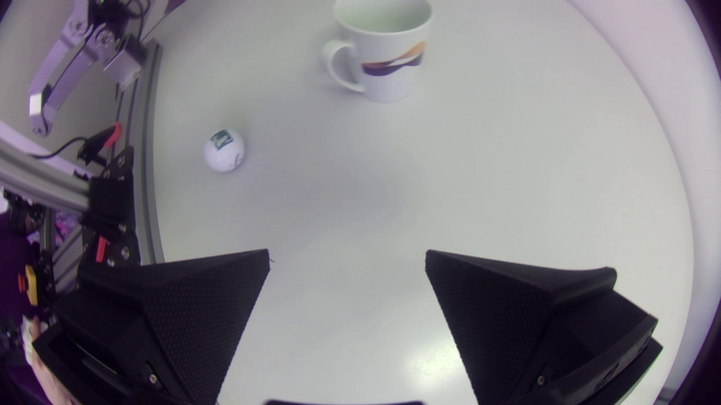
Q: Find the depth of pixel (315, 173). Round it.
A: 0.24 meters
Q: Find the depth of pixel (273, 56). Round it.
A: 0.29 meters
Q: Find the depth of pixel (175, 208). Round it.
A: 0.25 meters
